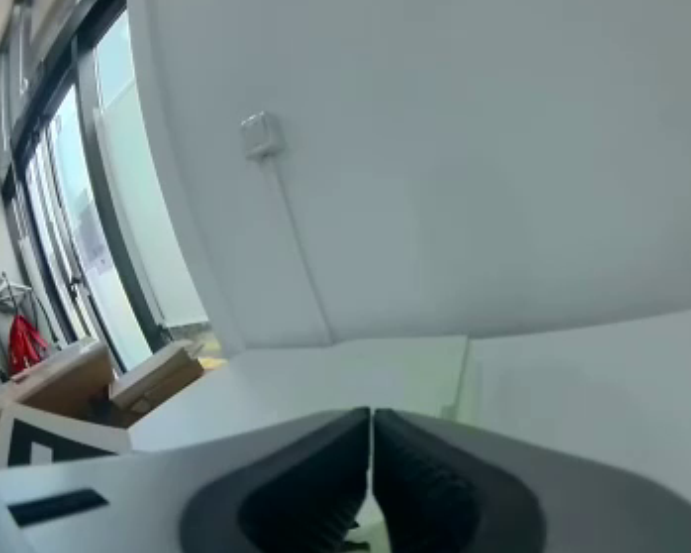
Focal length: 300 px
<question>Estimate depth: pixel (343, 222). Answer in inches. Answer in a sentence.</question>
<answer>The camera is separated from pixel (343, 222) by 23.8 in.</answer>
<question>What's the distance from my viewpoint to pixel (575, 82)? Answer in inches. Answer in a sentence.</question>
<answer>Seen from the camera, pixel (575, 82) lies at a depth of 14.1 in.</answer>
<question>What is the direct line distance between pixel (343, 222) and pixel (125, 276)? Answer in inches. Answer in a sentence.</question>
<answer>The direct distance between pixel (343, 222) and pixel (125, 276) works out to 59.2 in.</answer>
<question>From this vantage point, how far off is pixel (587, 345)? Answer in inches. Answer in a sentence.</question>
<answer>The camera's distance to pixel (587, 345) comes out to 14.1 in.</answer>
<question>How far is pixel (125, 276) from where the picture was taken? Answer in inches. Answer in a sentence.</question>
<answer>The distance from the camera to pixel (125, 276) is 58.3 in.</answer>
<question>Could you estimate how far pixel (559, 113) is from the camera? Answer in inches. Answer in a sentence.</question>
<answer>From the lens, pixel (559, 113) is about 15.2 in away.</answer>
